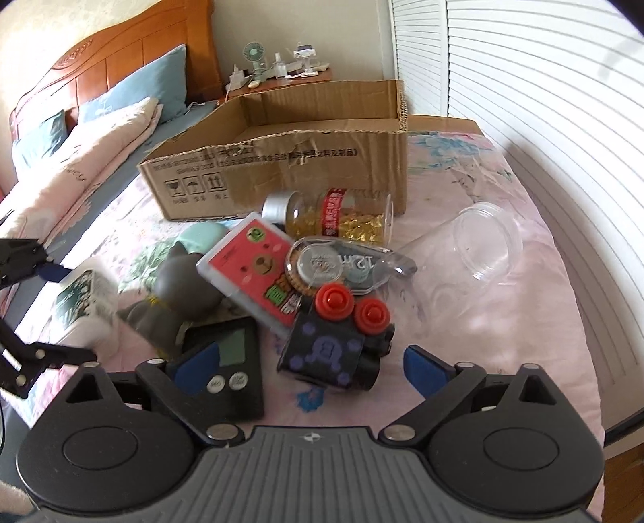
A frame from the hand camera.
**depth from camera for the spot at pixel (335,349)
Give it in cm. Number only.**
13.9

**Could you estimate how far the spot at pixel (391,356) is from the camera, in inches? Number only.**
6.4

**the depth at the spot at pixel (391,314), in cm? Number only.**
18.1

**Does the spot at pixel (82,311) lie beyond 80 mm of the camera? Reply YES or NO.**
YES

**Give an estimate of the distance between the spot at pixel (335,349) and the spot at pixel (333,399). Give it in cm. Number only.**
3.4

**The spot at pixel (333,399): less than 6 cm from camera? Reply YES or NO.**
NO

